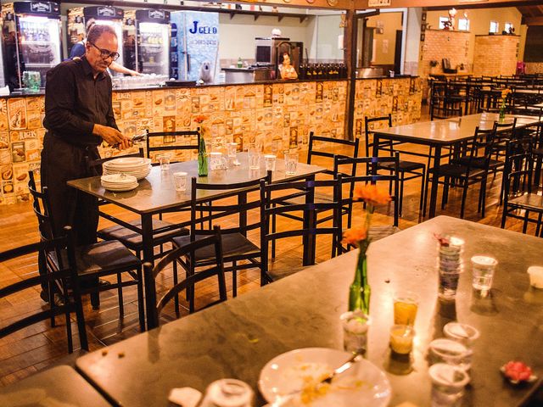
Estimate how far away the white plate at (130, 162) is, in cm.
347.3
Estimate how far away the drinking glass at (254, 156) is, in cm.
378.5
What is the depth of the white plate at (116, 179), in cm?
321.9
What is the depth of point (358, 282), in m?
1.677
